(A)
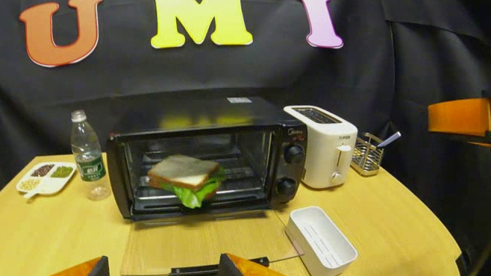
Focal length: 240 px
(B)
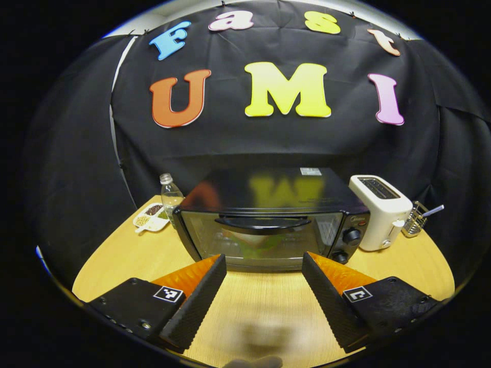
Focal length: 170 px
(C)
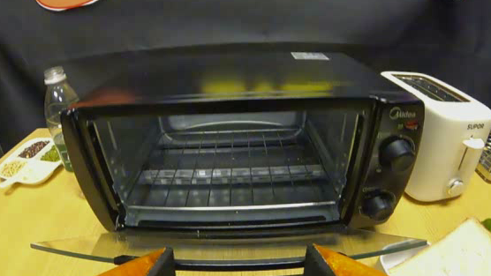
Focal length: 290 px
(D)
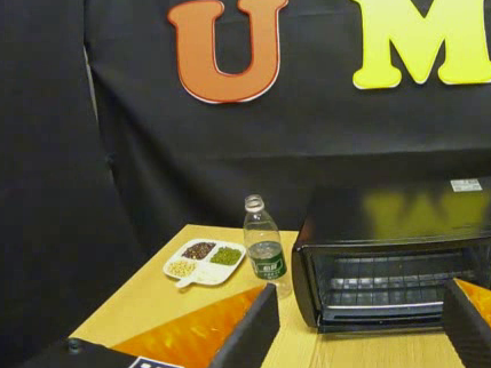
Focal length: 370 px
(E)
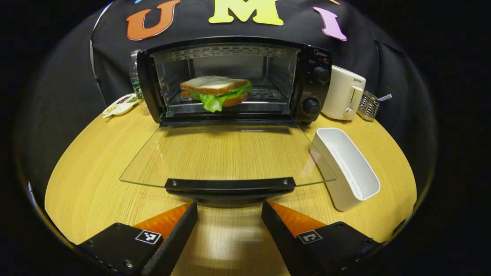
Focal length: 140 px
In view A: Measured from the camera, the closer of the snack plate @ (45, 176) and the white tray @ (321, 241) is the white tray.
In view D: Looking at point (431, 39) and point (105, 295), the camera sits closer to point (431, 39).
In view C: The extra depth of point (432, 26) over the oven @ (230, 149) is 0.161 m.
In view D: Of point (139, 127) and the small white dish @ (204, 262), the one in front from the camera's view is the small white dish @ (204, 262).
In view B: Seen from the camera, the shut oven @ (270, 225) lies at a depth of 0.208 m.
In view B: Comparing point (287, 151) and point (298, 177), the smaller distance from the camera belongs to point (298, 177).
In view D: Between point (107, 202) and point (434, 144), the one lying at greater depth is point (107, 202).
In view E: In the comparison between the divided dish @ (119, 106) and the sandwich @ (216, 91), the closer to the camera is the sandwich.
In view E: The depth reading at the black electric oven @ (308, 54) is 0.174 m.
